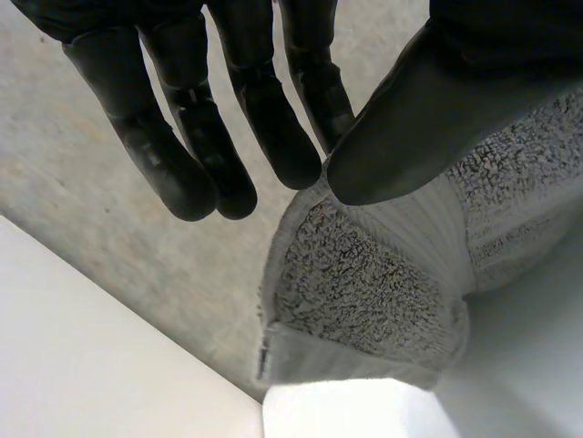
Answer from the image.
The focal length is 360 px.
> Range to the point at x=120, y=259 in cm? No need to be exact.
About 69 cm.
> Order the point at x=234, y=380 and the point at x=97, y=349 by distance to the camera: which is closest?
The point at x=97, y=349.
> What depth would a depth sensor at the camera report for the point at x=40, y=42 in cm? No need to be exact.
About 64 cm.
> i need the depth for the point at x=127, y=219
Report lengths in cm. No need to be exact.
About 68 cm.
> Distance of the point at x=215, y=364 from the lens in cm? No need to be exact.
About 72 cm.
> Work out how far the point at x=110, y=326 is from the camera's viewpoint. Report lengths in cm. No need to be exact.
About 61 cm.
